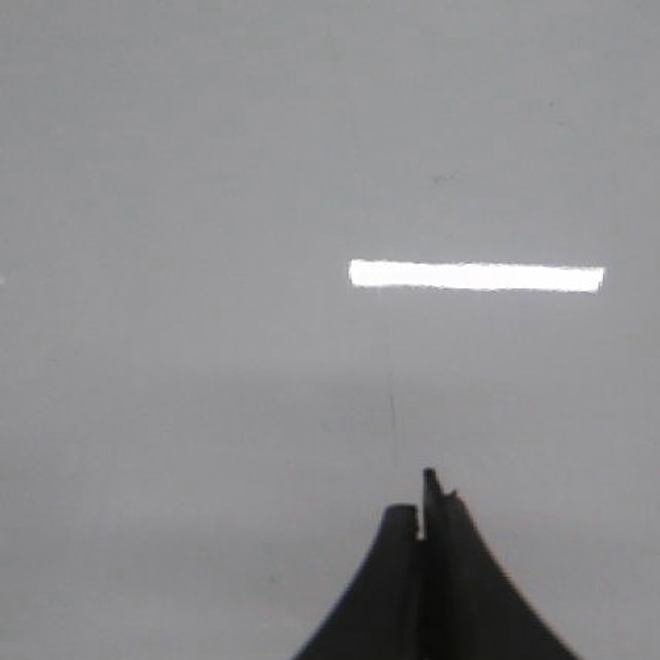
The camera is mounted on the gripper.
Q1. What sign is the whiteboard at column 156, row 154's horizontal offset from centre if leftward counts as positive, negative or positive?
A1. positive

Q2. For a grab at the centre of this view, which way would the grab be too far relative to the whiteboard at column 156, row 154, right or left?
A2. right

